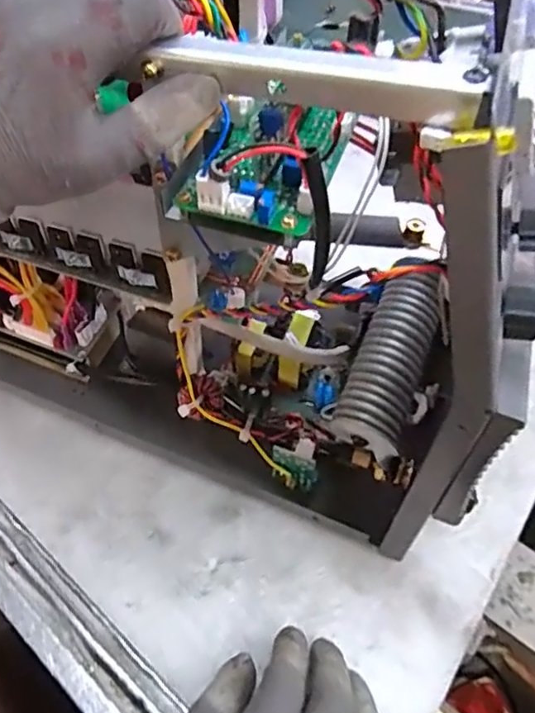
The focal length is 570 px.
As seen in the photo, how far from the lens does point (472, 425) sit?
0.268 meters

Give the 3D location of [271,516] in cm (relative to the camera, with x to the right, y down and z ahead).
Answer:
(-0.3, 10.1, 41.5)

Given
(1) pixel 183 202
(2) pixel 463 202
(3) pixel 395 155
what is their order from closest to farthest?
1. (2) pixel 463 202
2. (1) pixel 183 202
3. (3) pixel 395 155

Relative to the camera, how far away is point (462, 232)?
206mm

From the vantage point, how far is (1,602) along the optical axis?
37.4cm

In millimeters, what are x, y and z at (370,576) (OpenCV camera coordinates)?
(56, 127, 396)

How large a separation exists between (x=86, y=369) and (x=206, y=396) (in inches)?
4.89

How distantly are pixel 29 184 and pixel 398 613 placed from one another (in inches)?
12.65

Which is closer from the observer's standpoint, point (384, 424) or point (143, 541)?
point (384, 424)

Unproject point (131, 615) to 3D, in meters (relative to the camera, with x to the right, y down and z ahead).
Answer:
(-0.088, 0.154, 0.377)

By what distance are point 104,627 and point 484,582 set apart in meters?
0.232

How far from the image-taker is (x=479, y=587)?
0.402 metres

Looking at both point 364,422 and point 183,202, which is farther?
point 364,422

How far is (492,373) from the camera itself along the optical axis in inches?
9.66

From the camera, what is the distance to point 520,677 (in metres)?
0.844

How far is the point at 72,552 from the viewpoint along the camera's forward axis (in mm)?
393

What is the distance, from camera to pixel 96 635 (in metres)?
0.375

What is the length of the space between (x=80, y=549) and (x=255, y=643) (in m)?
0.122

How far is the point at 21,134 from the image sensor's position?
0.199m

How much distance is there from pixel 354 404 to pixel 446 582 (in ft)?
0.462

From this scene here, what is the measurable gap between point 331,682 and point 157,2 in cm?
33.0

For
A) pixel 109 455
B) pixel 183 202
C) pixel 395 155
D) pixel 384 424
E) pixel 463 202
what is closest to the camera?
pixel 463 202
